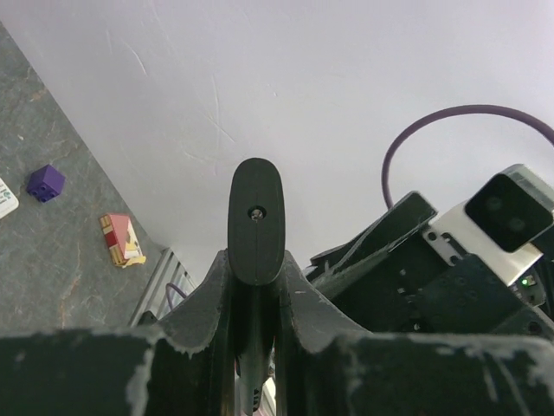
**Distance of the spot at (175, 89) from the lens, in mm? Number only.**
705

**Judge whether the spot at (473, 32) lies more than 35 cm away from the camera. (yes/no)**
Yes

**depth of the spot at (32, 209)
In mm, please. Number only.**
509

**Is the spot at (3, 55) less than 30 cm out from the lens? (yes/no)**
No

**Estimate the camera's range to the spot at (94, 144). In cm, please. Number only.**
72.6

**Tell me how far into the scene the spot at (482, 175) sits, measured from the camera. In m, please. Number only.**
0.792

